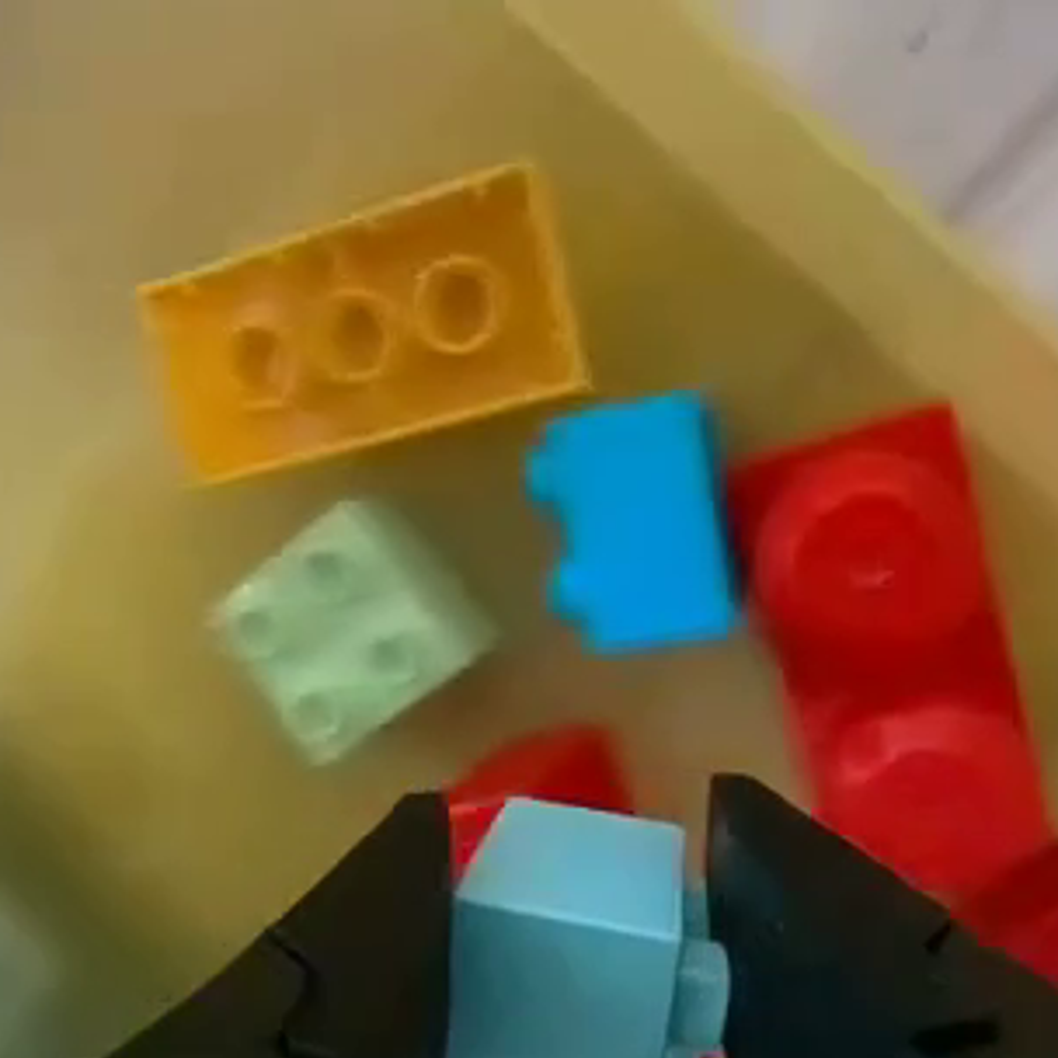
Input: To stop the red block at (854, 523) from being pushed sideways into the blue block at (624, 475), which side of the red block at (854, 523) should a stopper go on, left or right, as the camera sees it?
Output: Left
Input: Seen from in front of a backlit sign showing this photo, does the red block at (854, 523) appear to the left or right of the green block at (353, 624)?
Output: Right
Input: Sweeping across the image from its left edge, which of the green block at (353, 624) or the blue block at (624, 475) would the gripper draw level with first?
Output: The green block
